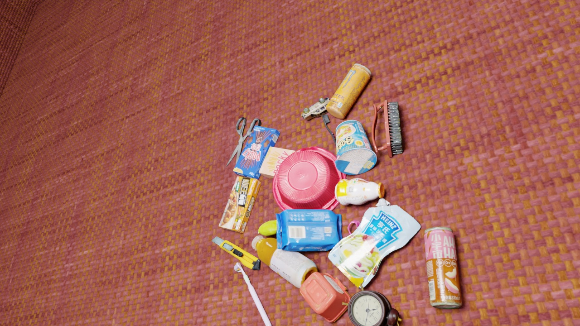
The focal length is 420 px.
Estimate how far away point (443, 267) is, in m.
0.773
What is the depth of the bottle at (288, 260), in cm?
98.5
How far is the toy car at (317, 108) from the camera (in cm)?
115.0
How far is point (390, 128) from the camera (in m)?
0.971
